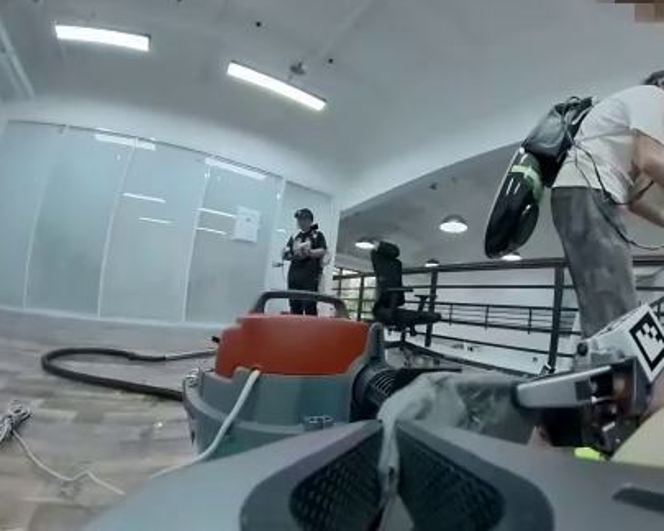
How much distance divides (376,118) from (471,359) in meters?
4.114

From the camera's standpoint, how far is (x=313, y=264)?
3.188 metres

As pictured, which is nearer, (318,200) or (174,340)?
(174,340)

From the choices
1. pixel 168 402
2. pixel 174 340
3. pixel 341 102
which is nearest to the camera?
pixel 168 402

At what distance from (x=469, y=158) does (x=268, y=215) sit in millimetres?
2980

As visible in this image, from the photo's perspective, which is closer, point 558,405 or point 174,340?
point 558,405

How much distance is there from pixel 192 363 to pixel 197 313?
2021 mm

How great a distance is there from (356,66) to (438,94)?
48.56 inches

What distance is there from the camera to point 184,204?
338.5 centimetres

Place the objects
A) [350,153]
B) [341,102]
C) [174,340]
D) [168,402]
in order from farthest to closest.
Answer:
[350,153]
[341,102]
[174,340]
[168,402]

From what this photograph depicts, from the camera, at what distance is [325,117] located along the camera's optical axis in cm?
415.3

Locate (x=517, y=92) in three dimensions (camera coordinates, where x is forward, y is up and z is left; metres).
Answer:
(1.930, 1.953, -1.839)

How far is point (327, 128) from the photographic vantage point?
14.280 feet

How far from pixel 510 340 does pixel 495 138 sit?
7.071 feet

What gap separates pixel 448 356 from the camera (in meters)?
2.164

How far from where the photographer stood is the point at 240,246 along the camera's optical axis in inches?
147.62

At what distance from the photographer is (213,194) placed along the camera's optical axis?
11.801 ft

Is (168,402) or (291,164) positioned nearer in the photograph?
(168,402)

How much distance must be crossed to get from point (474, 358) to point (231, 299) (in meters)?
3.307

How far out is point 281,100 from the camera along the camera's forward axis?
381.4 centimetres

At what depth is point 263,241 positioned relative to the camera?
392.4 centimetres

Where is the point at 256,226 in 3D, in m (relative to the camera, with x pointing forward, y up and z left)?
(3.879, 0.597, 1.164)

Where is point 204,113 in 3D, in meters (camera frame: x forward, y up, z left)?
(3.517, 2.328, 2.029)
